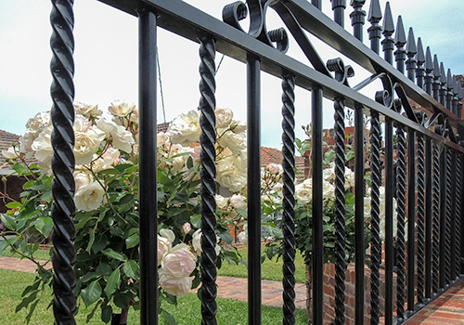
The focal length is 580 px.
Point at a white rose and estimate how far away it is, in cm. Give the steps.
Location: (87, 145)
Opposite edges: (76, 163), (96, 129)
Size in the image = √((96 − 76)² + (163 − 129)²) = 39 px
True size ≈ 9.7 cm
Depth = focal length × true size ÷ size in the image = 580 × 9.7 ÷ 39 = 144.3 cm
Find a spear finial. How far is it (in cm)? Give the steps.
Location: (399, 45)
Opposite edges: (399, 16), (400, 71)
Size in the image = √((400 − 399)² + (71 − 16)²) = 55 px
True size ≈ 21.5 cm
Depth = focal length × true size ÷ size in the image = 580 × 21.5 ÷ 55 = 226.7 cm
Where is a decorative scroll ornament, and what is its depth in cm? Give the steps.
Location: (341, 71)
Opposite edges: (329, 59), (349, 84)
Size in the image = √((349 − 329)² + (84 − 59)²) = 32 px
True size ≈ 9.7 cm
Depth = focal length × true size ÷ size in the image = 580 × 9.7 ÷ 32 = 175.8 cm
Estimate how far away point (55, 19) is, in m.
1.166
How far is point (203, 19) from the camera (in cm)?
133.4
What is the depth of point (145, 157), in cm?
125.8
